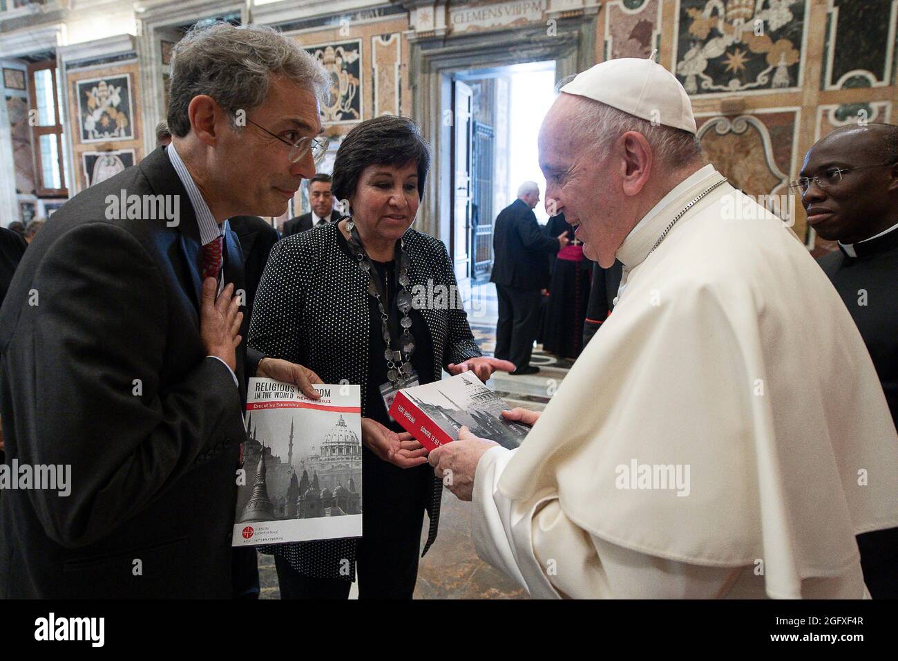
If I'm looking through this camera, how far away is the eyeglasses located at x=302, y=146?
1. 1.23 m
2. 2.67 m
1
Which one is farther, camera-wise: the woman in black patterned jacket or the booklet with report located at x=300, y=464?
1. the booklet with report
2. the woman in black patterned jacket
2
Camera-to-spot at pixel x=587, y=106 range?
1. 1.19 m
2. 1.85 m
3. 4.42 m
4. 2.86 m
1
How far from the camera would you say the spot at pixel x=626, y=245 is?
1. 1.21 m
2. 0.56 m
1
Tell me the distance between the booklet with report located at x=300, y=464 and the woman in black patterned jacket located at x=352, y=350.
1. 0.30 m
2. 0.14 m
1
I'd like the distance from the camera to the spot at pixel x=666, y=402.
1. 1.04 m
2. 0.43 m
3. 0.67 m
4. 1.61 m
1
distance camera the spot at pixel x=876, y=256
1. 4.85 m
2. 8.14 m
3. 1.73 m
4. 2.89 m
3
